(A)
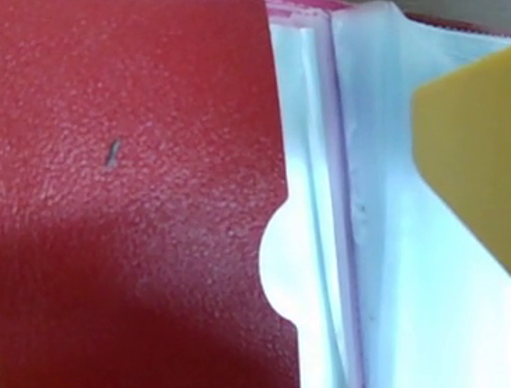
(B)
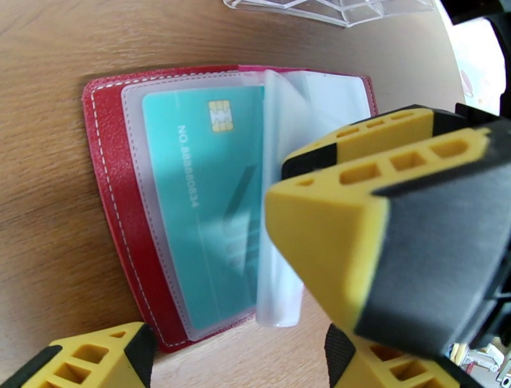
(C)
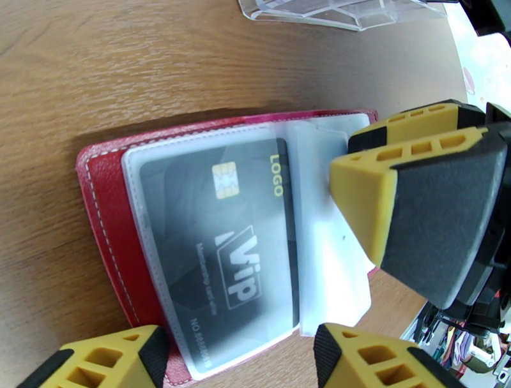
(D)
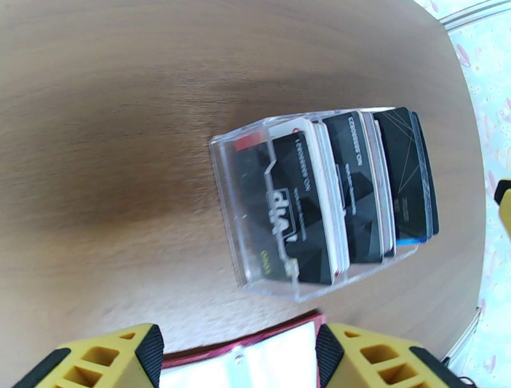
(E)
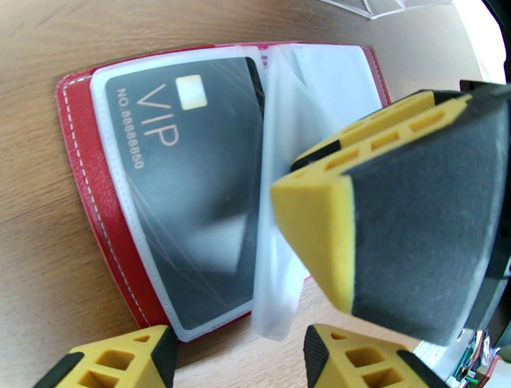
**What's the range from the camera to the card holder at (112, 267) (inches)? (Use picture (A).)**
Roughly 3.6 in.

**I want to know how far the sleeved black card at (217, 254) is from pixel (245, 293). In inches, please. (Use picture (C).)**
Roughly 0.8 in.

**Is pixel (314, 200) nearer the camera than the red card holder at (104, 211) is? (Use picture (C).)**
No.

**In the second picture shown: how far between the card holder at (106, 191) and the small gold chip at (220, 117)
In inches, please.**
Roughly 1.9 in.

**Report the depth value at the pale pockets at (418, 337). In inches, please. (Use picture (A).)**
Roughly 4.6 in.

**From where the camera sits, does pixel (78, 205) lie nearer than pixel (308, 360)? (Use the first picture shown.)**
Yes.

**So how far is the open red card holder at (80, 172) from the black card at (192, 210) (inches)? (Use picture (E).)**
Roughly 1.5 in.

